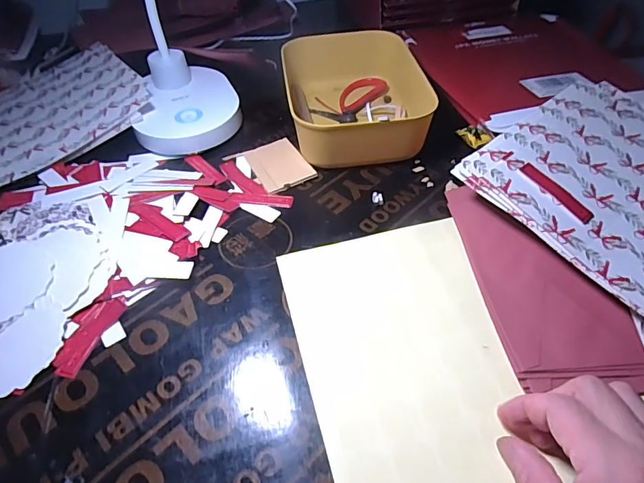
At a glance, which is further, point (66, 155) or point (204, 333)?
point (66, 155)

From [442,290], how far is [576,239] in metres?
0.099

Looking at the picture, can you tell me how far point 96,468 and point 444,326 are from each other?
0.239 metres

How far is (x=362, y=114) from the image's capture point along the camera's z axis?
486 millimetres

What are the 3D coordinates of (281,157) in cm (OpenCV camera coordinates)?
(-4.1, -8.7, 44.3)

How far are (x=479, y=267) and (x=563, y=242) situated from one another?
0.059 metres

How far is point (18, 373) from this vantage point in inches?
11.57

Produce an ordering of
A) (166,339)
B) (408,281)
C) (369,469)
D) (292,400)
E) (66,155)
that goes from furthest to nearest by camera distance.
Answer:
1. (66,155)
2. (408,281)
3. (166,339)
4. (292,400)
5. (369,469)

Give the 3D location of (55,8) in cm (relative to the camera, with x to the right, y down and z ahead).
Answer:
(-42.9, -37.5, 69.4)

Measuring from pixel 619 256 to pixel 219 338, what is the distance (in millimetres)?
285

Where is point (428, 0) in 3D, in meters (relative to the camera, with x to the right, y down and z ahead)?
(0.146, -0.328, 0.588)

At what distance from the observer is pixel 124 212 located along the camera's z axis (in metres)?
0.391

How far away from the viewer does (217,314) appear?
1.056 ft

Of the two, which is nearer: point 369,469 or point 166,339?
point 369,469

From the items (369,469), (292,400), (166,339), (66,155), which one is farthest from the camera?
(66,155)

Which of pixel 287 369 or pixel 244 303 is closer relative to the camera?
pixel 287 369

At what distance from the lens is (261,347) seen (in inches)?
11.92

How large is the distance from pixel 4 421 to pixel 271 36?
59.6 cm

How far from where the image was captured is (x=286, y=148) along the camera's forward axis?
0.454 m

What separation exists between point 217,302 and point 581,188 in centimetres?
29.0

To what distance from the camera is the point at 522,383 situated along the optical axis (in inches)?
10.56

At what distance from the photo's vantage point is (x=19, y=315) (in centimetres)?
31.9

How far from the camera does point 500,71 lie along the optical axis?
0.483 m
